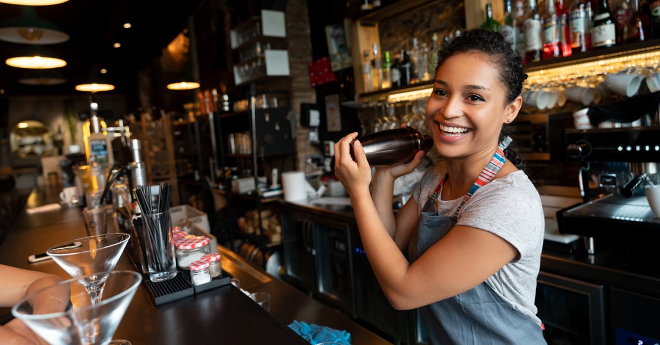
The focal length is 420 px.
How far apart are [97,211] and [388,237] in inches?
65.0

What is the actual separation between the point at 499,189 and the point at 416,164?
0.41 meters

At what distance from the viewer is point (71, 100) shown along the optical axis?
15.0 meters

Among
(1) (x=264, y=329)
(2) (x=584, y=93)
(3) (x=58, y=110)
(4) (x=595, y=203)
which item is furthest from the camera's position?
(3) (x=58, y=110)

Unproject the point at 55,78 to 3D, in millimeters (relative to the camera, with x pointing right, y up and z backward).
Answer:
(-3651, 1245, -5617)

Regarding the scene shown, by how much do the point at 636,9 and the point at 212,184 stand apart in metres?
4.78

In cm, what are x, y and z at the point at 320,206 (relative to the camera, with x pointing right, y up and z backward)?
(-8, -27, -337)

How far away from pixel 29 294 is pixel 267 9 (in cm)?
421

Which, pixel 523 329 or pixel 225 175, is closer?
pixel 523 329

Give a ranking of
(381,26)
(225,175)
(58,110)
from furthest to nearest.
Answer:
(58,110) > (225,175) > (381,26)

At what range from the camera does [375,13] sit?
3.27 metres

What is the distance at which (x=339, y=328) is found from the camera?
122 centimetres

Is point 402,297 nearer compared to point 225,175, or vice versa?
point 402,297

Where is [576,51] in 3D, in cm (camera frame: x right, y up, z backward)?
(123, 60, -210)

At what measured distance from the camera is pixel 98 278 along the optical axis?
89 centimetres

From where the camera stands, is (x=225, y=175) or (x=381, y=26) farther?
(x=225, y=175)

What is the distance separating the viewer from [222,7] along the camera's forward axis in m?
5.32

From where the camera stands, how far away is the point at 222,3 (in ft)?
19.2

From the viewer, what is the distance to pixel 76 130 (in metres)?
14.6

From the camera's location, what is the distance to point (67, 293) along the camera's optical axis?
2.31 feet

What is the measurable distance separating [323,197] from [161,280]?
2481 millimetres

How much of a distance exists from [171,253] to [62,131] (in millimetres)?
16423

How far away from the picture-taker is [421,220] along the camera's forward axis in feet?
4.11
